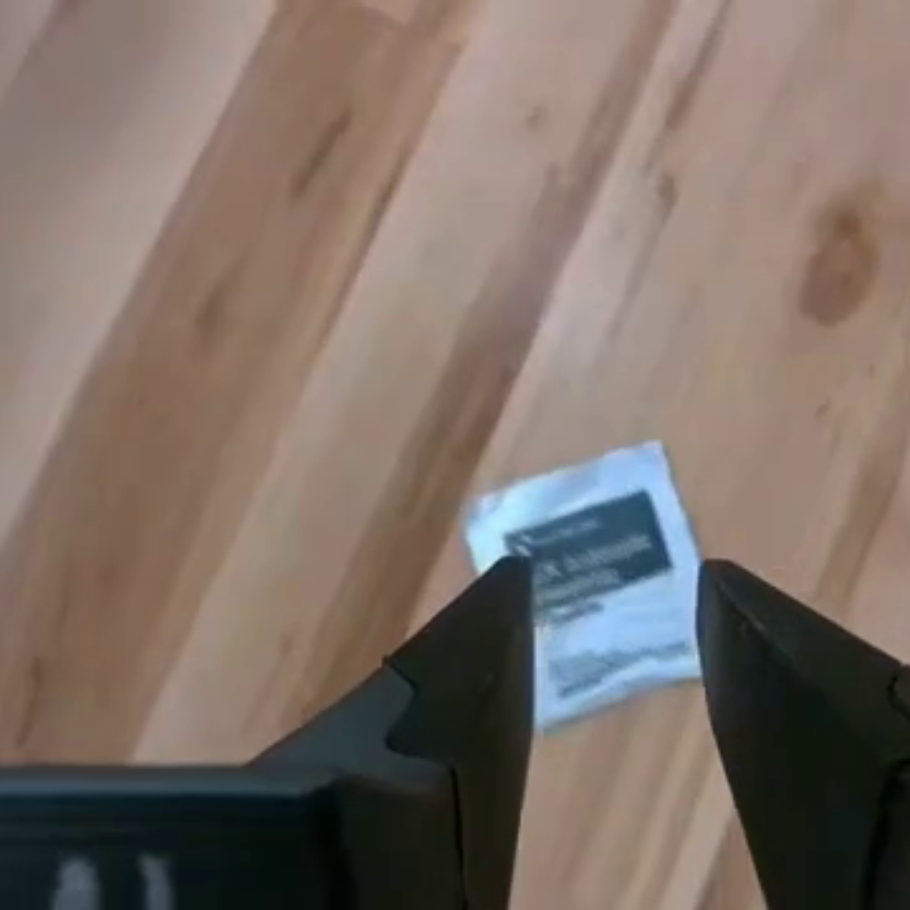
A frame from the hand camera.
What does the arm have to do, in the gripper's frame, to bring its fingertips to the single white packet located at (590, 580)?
left: 0.001 m, down: 0.037 m, forward: 0.077 m
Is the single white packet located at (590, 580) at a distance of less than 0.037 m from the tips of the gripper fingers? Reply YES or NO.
NO
